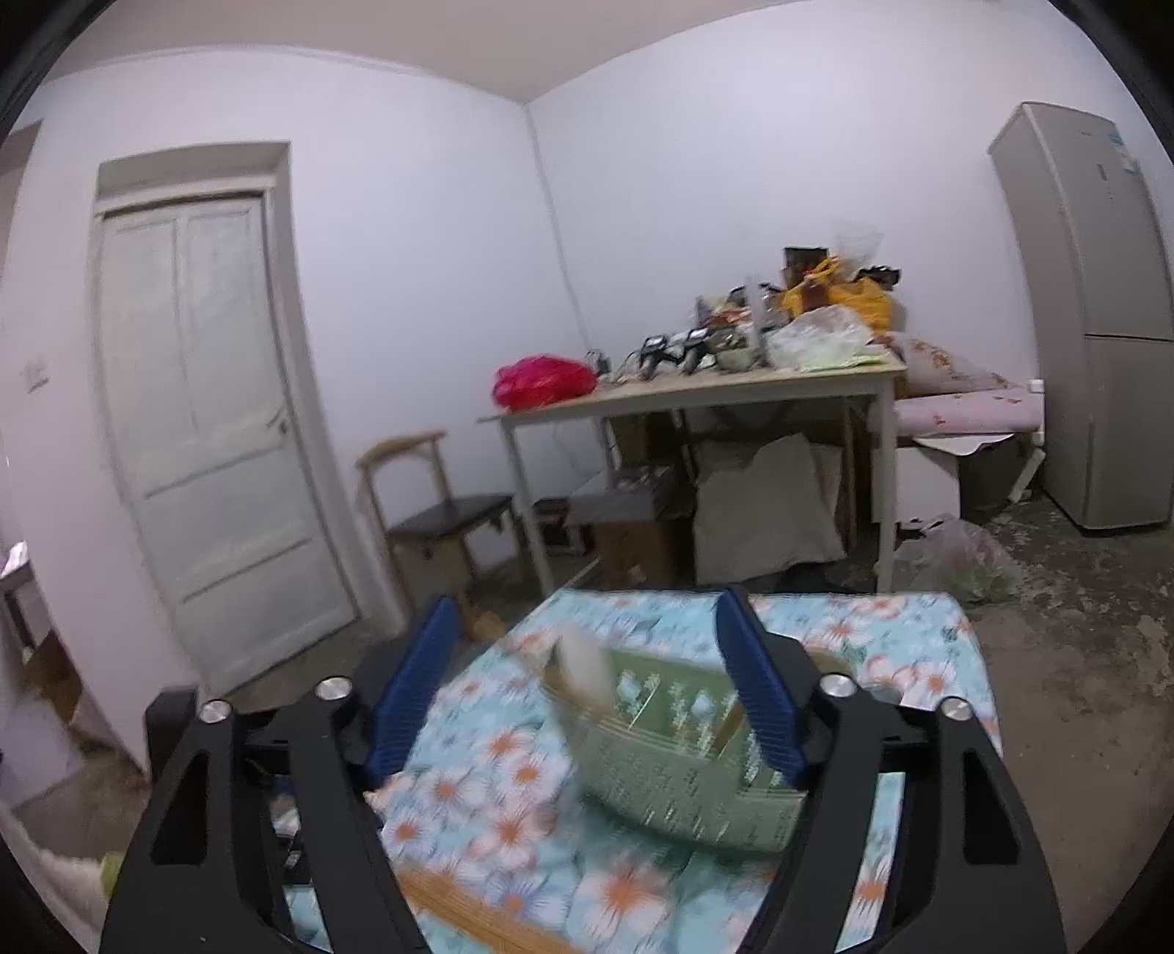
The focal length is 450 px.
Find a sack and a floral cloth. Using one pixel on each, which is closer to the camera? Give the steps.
Sack: pixel (540, 379), depth ≈ 126.8 cm
Floral cloth: pixel (486, 809), depth ≈ 28.7 cm
Depths: 28.7 < 126.8
Closer: floral cloth
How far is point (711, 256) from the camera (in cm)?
199.0
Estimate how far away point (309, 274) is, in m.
1.323
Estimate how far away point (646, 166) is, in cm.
199.1
